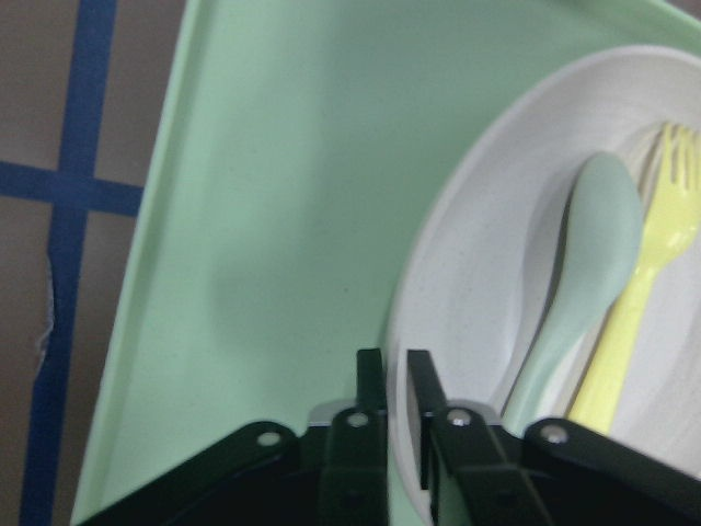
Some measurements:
Distance from the claw tips to the fork at column 673, row 218 is estimated at 12.8 cm.
Looking down the gripper's axis, the fingertips are behind the plate at column 471, row 298 by 3.2 cm.
Aligning the claw with the plate at column 471, row 298 in the gripper's own frame takes 2.8 cm right and 1.9 cm up.
